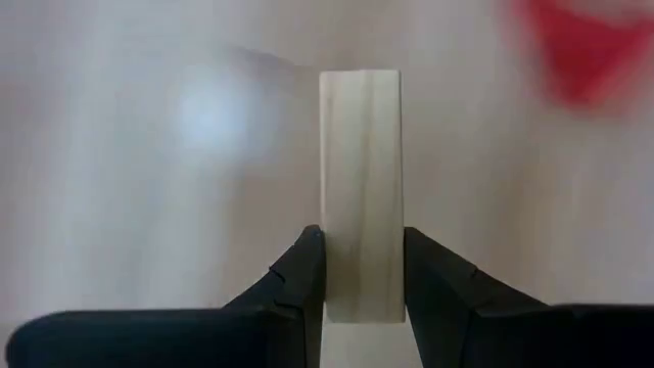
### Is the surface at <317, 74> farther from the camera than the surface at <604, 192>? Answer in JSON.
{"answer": false}

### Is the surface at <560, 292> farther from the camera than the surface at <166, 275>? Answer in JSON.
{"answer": true}

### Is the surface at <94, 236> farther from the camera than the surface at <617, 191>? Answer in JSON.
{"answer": false}

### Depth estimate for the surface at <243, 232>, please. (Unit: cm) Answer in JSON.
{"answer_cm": 19.7}

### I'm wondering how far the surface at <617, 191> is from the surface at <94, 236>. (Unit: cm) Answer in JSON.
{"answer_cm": 33.4}

